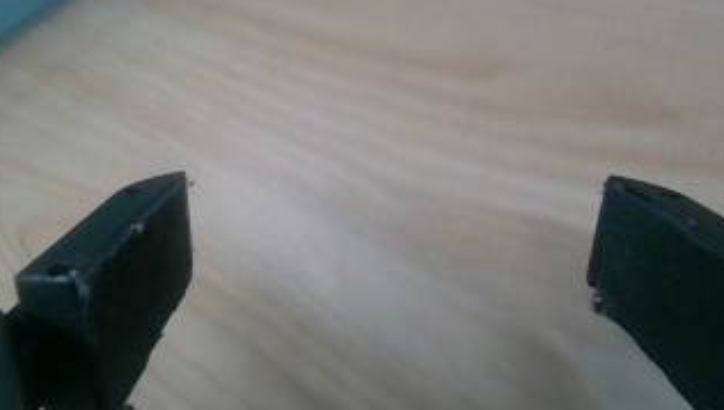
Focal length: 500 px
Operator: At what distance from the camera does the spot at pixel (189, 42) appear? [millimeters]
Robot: 196 mm
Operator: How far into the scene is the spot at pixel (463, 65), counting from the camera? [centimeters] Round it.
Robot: 17 cm
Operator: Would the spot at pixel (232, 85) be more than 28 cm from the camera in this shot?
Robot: nope
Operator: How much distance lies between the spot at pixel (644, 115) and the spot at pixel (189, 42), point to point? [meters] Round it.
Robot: 0.17 m
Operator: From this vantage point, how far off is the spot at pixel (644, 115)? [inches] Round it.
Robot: 6 in
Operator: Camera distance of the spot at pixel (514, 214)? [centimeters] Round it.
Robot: 14 cm
